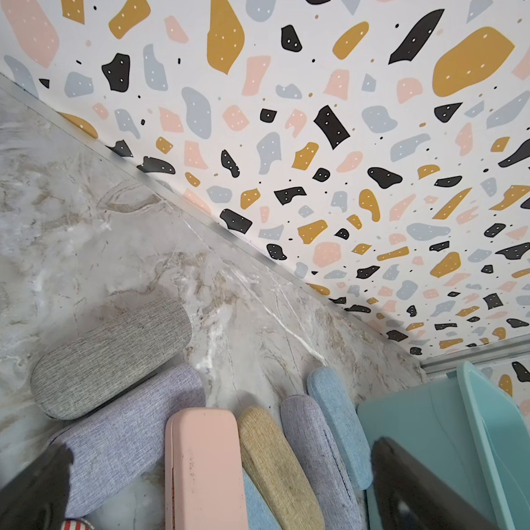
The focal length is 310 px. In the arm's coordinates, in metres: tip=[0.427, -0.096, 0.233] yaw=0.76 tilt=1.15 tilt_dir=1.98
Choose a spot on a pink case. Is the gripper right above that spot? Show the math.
Pink case: at (204, 472)
Spot straight below the gripper: (50, 477)
Offset right in the picture: about 0.106 m
Offset up in the picture: about 0.003 m
Picture right, in the arm's axes = (cos(yaw), sin(yaw)) = (cos(0.76), sin(0.76)) = (0.725, 0.689)
Picture up, in the arm's axes = (-sin(yaw), cos(yaw)) = (-0.689, 0.725)
Move = offset right * picture right + offset up * picture up = 0.106 * (0.725, 0.689) + 0.003 * (-0.689, 0.725) = (0.075, 0.075) m
New position = tip + move = (0.427, -0.096) + (0.075, 0.075) = (0.502, -0.021) m
Distance to move = sqrt(0.075^2 + 0.075^2) = 0.106 m
Lined up (within 0.02 m)? 0.106 >= 0.02, so no
